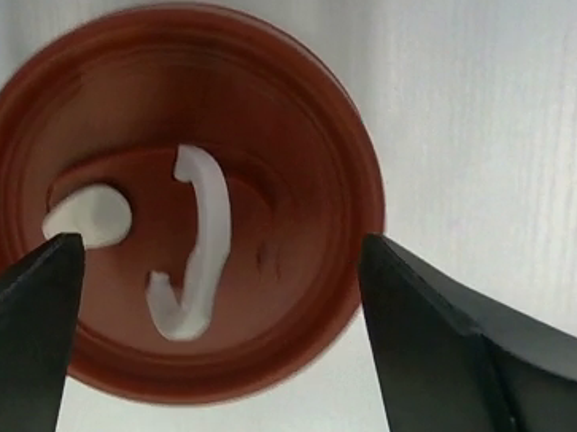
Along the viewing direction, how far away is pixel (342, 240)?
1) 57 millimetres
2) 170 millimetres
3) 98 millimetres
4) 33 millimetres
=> 2
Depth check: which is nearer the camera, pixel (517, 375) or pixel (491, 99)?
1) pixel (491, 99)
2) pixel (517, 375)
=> 2
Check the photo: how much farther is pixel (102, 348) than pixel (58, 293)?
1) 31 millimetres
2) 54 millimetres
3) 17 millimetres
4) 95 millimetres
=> 2
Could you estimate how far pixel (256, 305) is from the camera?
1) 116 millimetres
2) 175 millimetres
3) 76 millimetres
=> 2
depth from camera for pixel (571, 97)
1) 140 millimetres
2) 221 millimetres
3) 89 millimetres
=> 2
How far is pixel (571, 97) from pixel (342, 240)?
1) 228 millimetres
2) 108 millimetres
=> 2
